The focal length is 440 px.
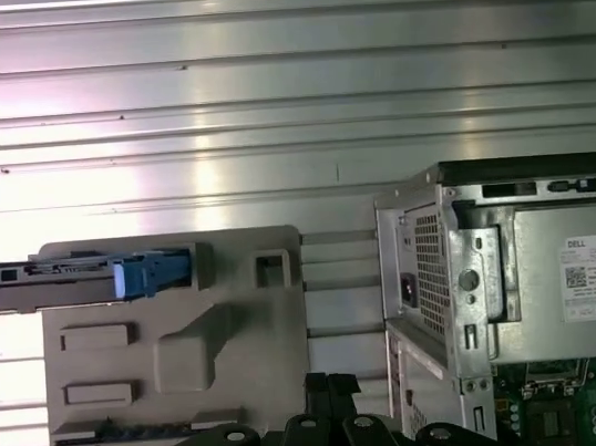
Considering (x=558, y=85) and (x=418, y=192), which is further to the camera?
(x=558, y=85)

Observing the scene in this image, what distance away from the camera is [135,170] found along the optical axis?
37.8 centimetres

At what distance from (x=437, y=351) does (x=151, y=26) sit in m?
0.349

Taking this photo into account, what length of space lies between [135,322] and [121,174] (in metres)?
0.126

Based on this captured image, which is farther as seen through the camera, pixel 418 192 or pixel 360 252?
pixel 360 252

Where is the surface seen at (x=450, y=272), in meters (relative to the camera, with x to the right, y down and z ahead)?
(0.071, 0.023, 0.205)

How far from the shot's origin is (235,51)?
1.257 ft

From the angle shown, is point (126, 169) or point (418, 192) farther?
point (126, 169)

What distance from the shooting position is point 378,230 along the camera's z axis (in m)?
0.368

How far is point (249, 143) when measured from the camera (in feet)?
1.245

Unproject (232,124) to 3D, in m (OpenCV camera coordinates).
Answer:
(-0.057, -0.085, 0.380)

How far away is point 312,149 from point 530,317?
0.727ft

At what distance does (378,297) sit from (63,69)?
33.7 cm

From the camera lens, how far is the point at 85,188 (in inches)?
14.81

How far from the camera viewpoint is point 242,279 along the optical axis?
0.367 metres

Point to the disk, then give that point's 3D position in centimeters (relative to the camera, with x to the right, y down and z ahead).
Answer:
(60, 271), at (-11.9, 2.5, 21.9)

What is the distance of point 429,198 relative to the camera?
259 mm

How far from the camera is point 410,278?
0.327 meters
